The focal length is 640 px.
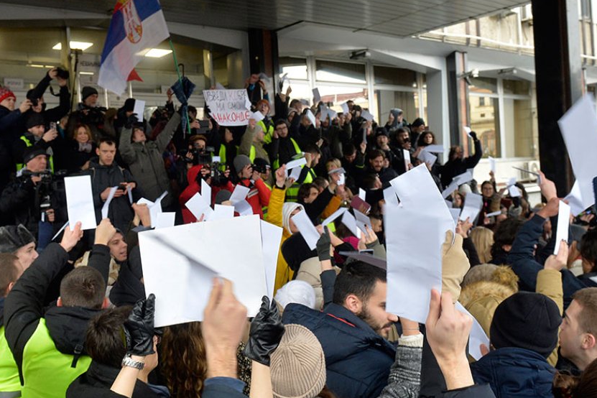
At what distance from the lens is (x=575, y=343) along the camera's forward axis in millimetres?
2742

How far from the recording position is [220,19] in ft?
40.1

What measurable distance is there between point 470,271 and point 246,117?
5832 mm

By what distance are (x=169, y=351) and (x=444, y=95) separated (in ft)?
56.7

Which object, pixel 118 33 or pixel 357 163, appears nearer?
pixel 118 33

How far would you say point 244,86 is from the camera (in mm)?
13117

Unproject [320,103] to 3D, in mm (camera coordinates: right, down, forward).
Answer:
(373, -1680, 11333)

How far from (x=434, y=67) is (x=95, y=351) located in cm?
1708

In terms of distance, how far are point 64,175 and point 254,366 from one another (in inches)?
221

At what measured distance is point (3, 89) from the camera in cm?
764

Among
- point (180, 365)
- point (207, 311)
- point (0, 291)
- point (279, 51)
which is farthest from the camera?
point (279, 51)

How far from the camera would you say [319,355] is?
7.00 ft

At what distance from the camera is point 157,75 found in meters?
12.8

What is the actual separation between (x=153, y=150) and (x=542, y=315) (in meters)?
5.85

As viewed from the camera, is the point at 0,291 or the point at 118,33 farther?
the point at 118,33

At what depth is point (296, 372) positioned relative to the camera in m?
2.08

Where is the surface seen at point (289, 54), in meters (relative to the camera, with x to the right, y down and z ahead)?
(-0.21, -3.42, 15.27)

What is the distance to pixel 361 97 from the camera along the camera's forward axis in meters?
17.5

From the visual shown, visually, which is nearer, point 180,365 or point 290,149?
point 180,365

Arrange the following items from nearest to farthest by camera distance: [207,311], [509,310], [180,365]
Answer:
[207,311], [180,365], [509,310]

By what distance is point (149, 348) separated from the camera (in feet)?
5.86

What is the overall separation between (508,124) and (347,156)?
43.0 feet

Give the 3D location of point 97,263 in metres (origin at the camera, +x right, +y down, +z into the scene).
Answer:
(-1.12, 0.36, 3.51)
